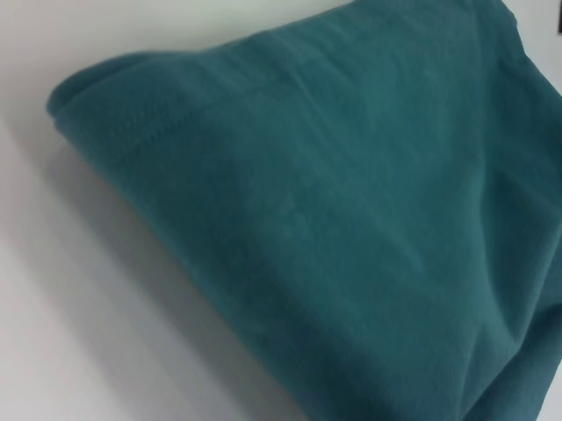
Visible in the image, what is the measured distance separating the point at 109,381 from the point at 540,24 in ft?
1.509

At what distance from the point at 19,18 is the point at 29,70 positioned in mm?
18

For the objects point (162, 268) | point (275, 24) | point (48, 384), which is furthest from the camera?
point (275, 24)

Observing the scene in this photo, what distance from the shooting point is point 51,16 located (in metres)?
0.177

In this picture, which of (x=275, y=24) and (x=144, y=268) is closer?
(x=144, y=268)

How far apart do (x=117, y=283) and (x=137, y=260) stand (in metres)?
0.010

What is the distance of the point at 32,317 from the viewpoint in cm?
14.9

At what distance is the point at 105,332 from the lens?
0.161 metres

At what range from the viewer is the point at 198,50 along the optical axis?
197 mm

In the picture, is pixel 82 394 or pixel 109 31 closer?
pixel 82 394

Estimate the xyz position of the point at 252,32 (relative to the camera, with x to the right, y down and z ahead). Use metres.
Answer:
(-0.010, -0.079, 0.234)

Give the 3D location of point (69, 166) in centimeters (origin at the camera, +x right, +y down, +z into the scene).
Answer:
(-6.4, -1.5, 16.8)

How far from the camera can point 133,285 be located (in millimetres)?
170

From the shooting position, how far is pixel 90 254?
16.4cm

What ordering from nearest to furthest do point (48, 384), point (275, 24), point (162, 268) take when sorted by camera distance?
point (48, 384) < point (162, 268) < point (275, 24)

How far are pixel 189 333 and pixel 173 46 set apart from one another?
10.8 cm

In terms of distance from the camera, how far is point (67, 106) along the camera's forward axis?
16.2 cm

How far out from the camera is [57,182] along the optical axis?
164mm

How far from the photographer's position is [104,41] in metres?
0.187

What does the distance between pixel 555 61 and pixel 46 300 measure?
1.496ft

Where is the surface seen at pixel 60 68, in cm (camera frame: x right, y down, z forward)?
(-6.9, -4.7, 17.4)

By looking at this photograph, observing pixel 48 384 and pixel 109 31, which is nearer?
pixel 48 384

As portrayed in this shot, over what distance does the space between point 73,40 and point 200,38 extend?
5.3cm
